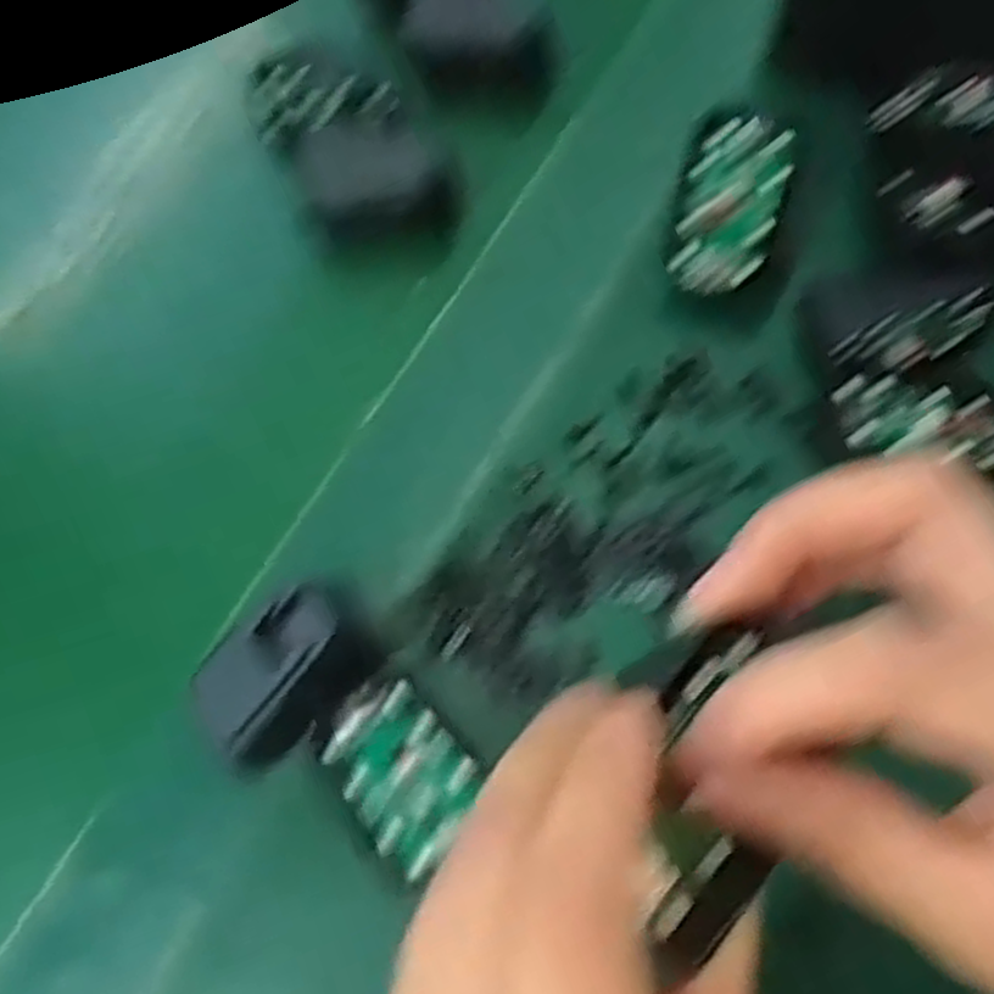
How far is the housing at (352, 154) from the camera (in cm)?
41.8
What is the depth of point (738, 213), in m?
0.376
